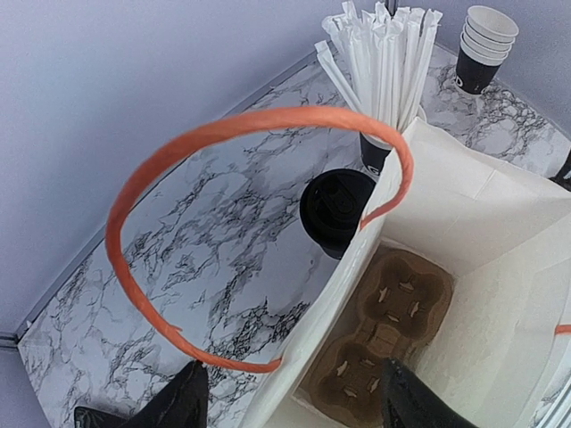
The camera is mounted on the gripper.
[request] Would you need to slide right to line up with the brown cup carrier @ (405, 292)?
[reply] yep
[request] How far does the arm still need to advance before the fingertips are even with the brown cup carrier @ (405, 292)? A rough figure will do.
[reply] 8 inches
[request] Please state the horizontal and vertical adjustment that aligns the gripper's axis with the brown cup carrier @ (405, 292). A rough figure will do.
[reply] 5 inches right, 5 inches down
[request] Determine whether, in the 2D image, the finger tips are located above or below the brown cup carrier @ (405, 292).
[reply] below
